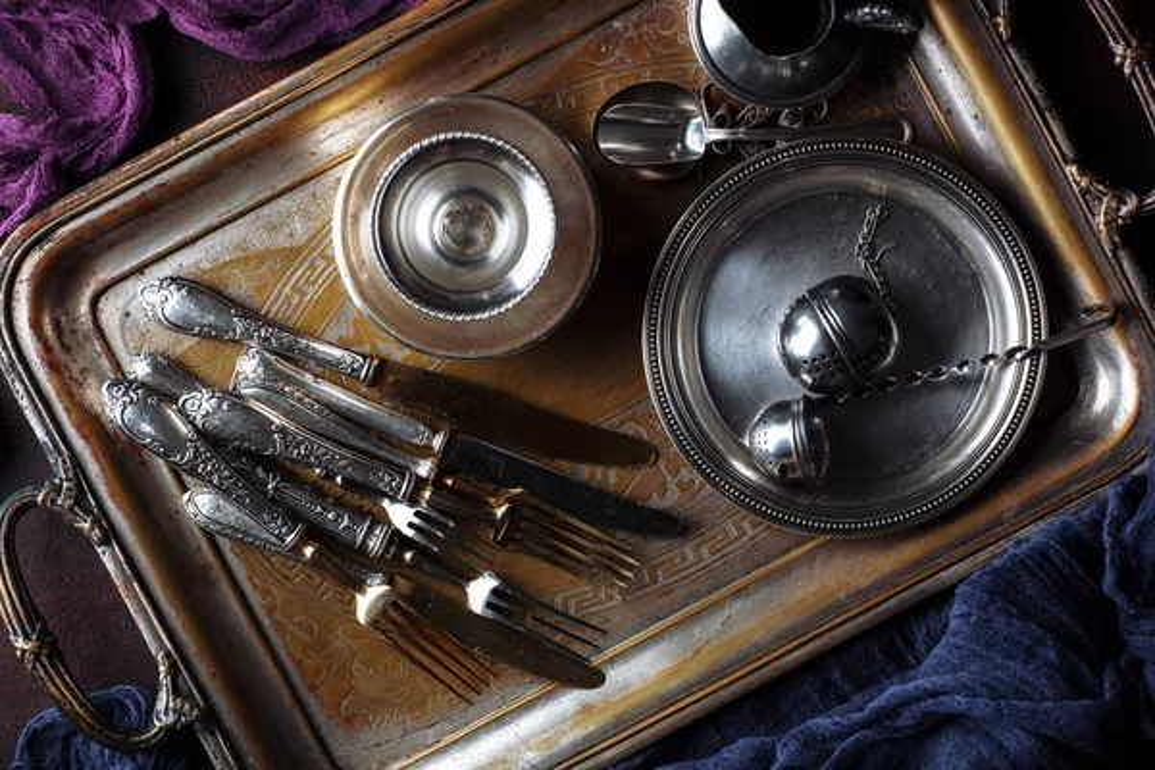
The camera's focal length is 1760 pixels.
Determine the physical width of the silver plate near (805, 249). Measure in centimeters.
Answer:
17.5 cm
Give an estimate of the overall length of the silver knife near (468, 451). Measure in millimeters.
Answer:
207 mm
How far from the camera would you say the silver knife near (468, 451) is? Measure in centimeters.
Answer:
77.2 cm
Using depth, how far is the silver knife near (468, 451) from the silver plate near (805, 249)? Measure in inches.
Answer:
6.8 in
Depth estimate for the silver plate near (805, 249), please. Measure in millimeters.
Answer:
774 mm
